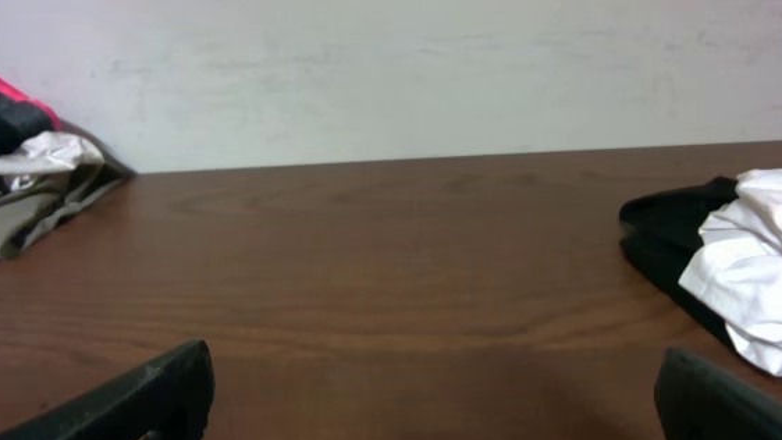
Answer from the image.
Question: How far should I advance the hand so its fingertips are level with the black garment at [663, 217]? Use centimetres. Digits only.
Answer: 27.7

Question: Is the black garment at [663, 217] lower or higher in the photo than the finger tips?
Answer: higher

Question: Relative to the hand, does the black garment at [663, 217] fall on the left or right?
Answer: right

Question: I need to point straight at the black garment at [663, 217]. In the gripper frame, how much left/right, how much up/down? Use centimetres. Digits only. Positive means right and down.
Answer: 19.3, 9.0

